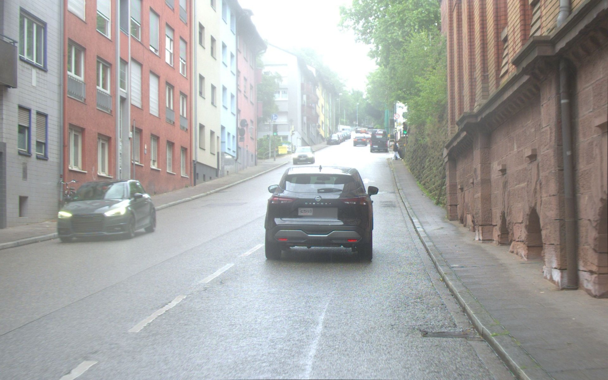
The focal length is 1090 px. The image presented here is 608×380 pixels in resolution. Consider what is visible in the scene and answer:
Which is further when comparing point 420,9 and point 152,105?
point 420,9

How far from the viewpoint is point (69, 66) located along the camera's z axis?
33715mm

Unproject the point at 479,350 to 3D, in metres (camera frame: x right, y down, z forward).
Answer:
(1.56, 1.44, 9.54)

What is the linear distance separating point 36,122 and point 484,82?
43.0 feet

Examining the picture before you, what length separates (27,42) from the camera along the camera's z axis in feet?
95.5

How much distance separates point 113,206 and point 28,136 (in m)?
6.24

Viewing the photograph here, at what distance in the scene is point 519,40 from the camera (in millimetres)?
17965

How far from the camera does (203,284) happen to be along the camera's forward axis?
48.0 feet

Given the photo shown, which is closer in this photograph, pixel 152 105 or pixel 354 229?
pixel 354 229

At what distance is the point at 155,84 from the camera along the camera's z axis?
46.1 metres

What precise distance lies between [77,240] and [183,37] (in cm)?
2903

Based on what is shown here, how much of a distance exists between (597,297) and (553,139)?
2540mm

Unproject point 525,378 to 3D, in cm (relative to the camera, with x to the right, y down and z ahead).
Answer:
(165, 141, 801)

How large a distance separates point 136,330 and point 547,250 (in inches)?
317

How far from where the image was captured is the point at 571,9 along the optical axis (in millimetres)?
12921

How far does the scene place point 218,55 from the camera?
6193 centimetres

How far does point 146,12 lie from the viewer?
45118mm

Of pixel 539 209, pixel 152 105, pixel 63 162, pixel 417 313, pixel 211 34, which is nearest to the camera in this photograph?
pixel 417 313

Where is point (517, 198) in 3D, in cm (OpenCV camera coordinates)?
(364, 21, 1832)

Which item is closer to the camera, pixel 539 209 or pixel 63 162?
pixel 539 209

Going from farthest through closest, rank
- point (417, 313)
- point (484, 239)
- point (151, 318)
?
point (484, 239), point (417, 313), point (151, 318)

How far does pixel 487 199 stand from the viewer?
70.5 feet

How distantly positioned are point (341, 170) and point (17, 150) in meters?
14.0
